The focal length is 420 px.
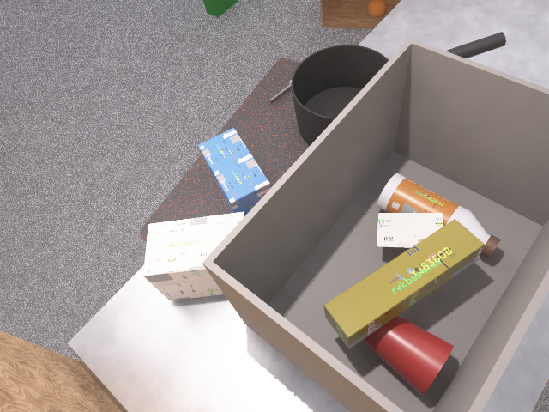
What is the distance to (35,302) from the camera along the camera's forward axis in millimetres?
1503

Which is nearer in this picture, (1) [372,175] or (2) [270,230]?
(2) [270,230]

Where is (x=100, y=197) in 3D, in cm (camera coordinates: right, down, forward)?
(-70.1, -3.3, 170.6)

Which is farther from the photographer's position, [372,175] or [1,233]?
[1,233]

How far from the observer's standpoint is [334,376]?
1.246 feet

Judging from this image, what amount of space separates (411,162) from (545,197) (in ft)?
0.648

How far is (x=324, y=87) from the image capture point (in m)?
0.797

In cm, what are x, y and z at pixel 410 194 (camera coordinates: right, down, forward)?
(19.3, -1.6, 59.9)

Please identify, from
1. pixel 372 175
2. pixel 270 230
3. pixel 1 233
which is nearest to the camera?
pixel 270 230

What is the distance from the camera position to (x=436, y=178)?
2.209ft

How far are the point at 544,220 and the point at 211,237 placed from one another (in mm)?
468

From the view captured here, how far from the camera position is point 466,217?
0.569m

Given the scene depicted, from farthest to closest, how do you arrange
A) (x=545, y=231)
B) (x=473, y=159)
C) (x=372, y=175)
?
(x=372, y=175), (x=473, y=159), (x=545, y=231)

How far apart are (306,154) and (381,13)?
5.953 feet

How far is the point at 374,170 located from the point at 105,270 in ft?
3.893

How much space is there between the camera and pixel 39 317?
1471 mm

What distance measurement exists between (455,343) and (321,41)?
1.749m

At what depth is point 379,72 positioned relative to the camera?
0.509 metres

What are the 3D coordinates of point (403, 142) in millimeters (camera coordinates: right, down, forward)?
(207, -102, 677)

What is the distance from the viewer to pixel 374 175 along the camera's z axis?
2.271ft

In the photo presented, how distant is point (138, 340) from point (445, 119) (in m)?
0.533

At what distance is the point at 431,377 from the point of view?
471mm
